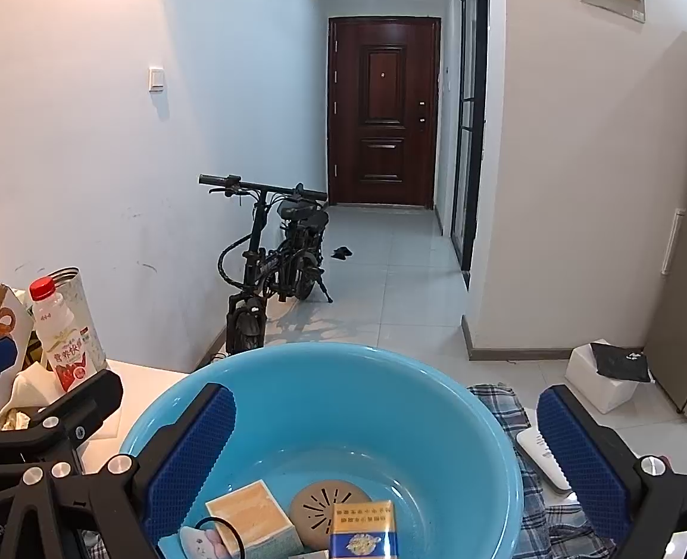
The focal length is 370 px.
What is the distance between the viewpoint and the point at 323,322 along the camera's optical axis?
198.2 cm

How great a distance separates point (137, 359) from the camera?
1140 millimetres

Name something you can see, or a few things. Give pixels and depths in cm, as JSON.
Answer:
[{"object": "gold packet", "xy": [366, 549], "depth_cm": 22.4}]

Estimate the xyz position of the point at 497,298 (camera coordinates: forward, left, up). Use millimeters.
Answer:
(1475, -659, -84)

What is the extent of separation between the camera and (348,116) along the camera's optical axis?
3.621 m

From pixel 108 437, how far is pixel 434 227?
10.922ft

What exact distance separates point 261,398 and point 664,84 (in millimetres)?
1759

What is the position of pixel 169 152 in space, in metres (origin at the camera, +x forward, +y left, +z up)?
(1.251, 0.690, 0.487)

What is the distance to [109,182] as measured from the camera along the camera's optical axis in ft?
3.134

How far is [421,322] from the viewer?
196.8cm

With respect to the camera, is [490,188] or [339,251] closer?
[490,188]

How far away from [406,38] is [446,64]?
0.627 metres

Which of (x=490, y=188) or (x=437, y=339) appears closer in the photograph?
(x=490, y=188)

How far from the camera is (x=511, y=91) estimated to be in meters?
1.107

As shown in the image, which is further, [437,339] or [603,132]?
[437,339]

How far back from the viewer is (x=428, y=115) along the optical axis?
11.397ft

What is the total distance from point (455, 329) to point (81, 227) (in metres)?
1.761

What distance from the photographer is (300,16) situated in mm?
2403
